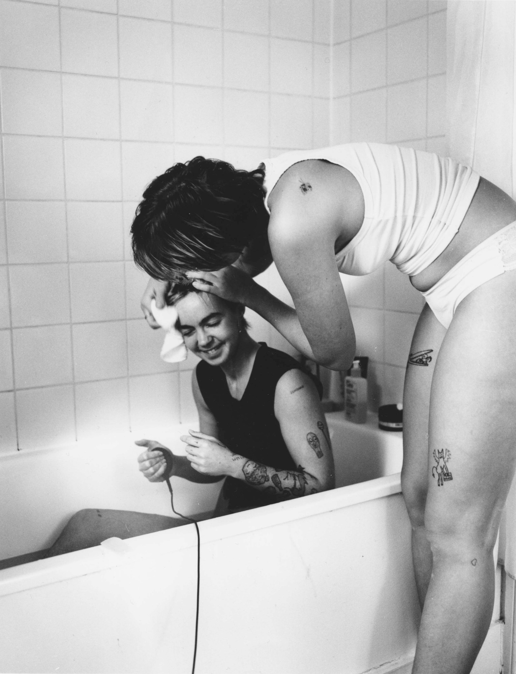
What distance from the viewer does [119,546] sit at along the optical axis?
99cm

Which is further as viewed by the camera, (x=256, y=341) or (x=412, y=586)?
(x=256, y=341)

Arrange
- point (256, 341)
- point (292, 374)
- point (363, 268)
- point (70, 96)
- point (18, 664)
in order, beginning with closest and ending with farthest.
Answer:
point (18, 664)
point (363, 268)
point (292, 374)
point (70, 96)
point (256, 341)

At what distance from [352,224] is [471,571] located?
0.58 meters

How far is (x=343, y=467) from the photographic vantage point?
1818mm

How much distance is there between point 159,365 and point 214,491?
0.40 metres

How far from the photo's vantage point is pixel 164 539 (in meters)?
1.02

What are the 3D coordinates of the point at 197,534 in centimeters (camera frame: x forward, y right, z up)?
(105, -10, -31)

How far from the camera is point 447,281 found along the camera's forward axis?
42.5 inches

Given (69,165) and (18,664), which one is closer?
(18,664)

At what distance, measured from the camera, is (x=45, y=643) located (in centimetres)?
93

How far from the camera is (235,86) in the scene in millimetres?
1833

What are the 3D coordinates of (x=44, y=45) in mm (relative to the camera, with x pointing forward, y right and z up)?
(1568, -504, 690)

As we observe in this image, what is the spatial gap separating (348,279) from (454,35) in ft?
2.67

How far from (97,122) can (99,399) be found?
0.71 m

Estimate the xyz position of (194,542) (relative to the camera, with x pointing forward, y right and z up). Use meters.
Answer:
(1.04, -0.10, -0.32)

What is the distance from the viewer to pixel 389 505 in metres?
1.29

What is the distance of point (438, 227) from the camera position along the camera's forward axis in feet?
3.50

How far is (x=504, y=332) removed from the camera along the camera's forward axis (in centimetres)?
100

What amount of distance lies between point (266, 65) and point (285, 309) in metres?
0.94

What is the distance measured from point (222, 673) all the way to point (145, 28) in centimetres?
148

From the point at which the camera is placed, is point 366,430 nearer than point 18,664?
No

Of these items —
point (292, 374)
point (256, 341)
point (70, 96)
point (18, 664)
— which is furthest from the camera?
point (256, 341)
